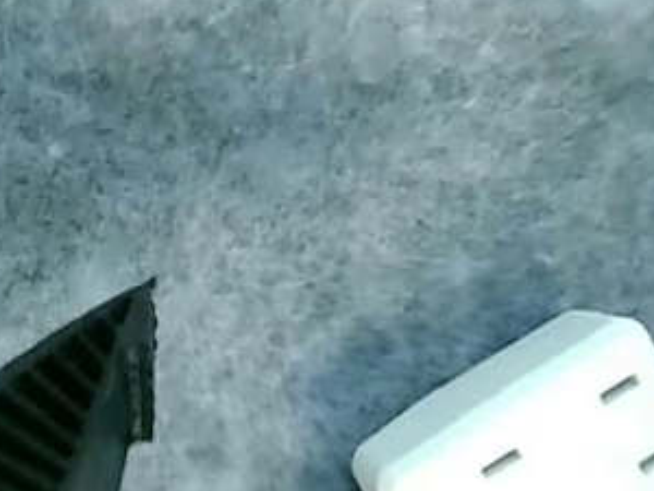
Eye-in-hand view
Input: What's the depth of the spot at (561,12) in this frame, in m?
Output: That's 0.186 m.
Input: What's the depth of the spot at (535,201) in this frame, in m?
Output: That's 0.183 m.
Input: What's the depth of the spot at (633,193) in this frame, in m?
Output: That's 0.182 m.
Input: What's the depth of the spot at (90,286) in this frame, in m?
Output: That's 0.193 m.
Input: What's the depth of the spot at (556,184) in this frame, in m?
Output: That's 0.183 m.
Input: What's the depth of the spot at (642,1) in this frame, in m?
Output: That's 0.185 m.
